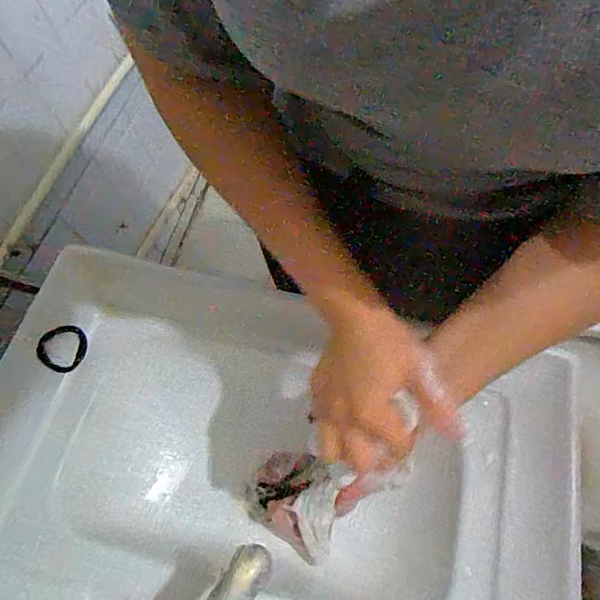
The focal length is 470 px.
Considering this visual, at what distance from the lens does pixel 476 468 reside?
474 mm

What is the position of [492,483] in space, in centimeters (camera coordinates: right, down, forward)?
(19.2, 18.0, 46.4)

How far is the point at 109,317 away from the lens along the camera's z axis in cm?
57.6

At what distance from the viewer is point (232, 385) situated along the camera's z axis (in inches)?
23.37

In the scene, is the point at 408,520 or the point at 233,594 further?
the point at 408,520

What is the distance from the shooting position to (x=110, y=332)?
57.2 cm

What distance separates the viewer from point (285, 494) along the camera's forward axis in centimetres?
55.4

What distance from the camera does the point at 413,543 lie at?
1.584ft

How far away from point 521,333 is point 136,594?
0.446 m

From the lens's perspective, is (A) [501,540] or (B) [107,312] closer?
(A) [501,540]

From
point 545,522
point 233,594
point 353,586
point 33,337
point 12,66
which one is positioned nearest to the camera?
point 233,594

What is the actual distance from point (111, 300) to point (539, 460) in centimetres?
50.1

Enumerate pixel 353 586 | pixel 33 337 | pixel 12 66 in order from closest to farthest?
pixel 353 586 < pixel 33 337 < pixel 12 66

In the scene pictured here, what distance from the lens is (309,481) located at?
1.790 feet

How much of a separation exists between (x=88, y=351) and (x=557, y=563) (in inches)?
20.41

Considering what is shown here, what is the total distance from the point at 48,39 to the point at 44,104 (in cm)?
11.1

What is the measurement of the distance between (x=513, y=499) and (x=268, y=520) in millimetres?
266

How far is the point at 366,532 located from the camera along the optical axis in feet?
1.696

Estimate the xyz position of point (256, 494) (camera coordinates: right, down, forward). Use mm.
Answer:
(-48, 223, 567)

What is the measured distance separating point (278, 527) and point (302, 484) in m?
0.053

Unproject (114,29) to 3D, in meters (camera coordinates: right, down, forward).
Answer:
(-0.375, -0.554, 0.957)

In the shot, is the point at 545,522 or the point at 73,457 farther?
the point at 73,457

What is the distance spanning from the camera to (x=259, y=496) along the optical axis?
0.565 m
